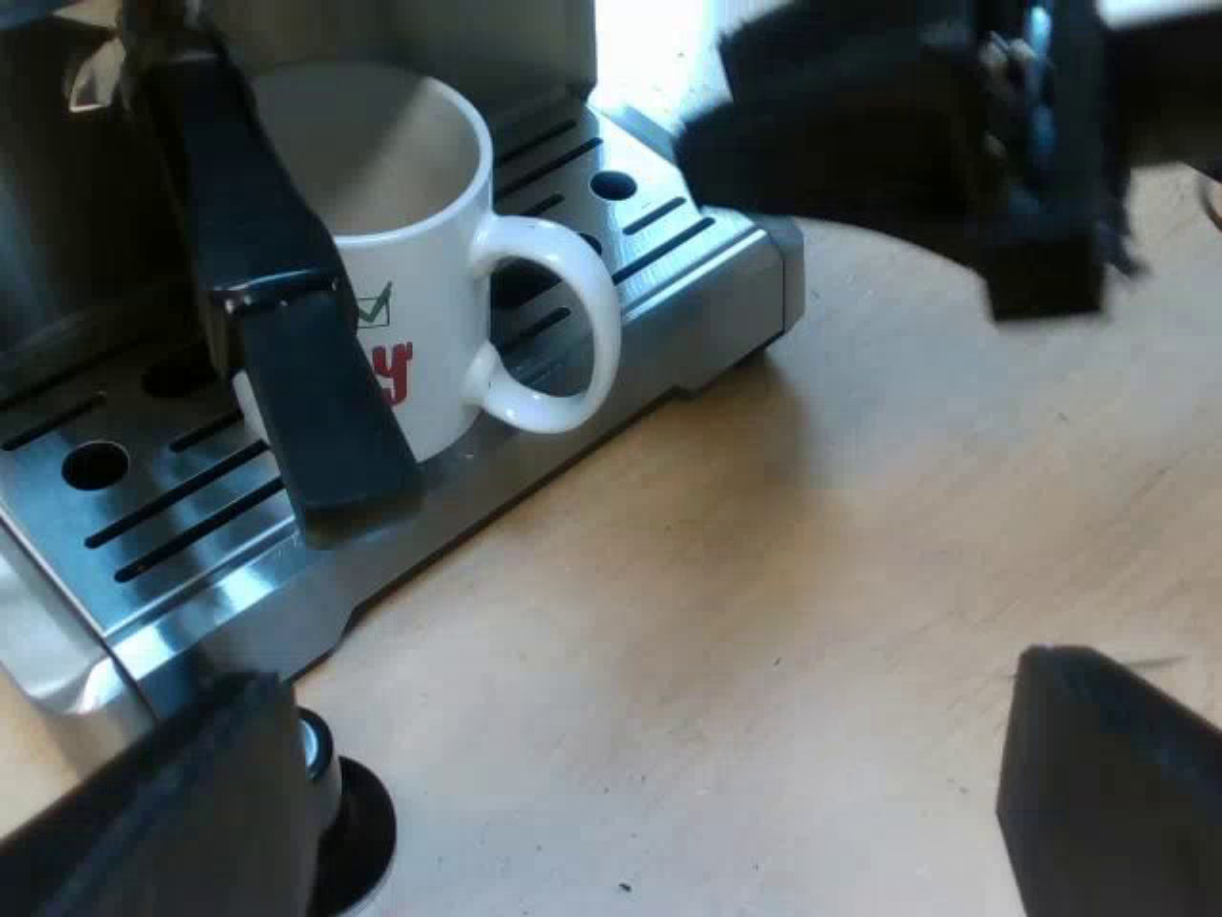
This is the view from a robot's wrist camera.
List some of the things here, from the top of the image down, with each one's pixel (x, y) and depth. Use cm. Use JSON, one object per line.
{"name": "white mug", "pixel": [396, 163], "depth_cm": 33.8}
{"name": "black portafilter handle", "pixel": [277, 304], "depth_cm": 20.9}
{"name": "silver espresso machine", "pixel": [153, 549], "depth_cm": 33.6}
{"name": "black coffee tamper", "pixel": [356, 812], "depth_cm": 33.7}

